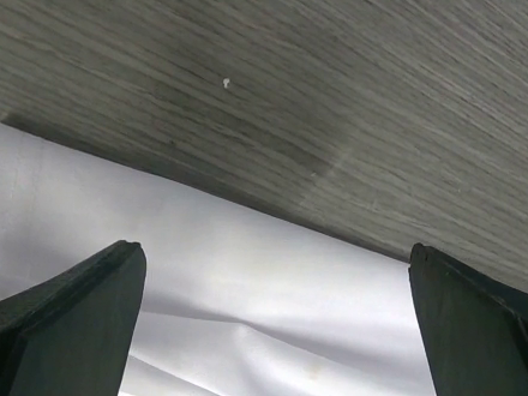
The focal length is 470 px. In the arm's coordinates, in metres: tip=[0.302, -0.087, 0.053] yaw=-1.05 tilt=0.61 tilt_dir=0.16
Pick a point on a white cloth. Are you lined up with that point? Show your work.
White cloth: pixel (279, 369)
Going straight down, the gripper lands at: (252, 213)
Error right in the picture ~ 0.011 m
Error up in the picture ~ -0.075 m
Picture right, in the arm's axes = (cos(yaw), sin(yaw)) = (cos(-1.05), sin(-1.05)) = (0.498, -0.867)
Picture up, in the arm's axes = (-sin(yaw), cos(yaw)) = (0.867, 0.498)
Move = error right * picture right + error up * picture up = 0.011 * (0.498, -0.867) + (-0.075) * (0.867, 0.498) = (-0.060, -0.047) m
Goal = tip + move = (0.302, -0.087) + (-0.060, -0.047) = (0.242, -0.134) m
Length of the move = sqrt((-0.060)**2 + (-0.047)**2) = 0.076 m
Lined up (within 0.02 m)? 0.076 >= 0.02, so no
